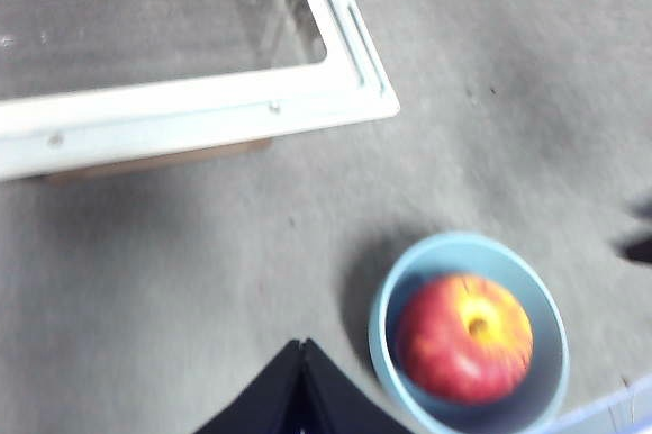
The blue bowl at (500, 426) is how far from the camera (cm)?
28.7 cm
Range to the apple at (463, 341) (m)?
0.274 m
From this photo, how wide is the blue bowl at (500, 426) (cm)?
11.7 cm
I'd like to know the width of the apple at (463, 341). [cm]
7.3 cm
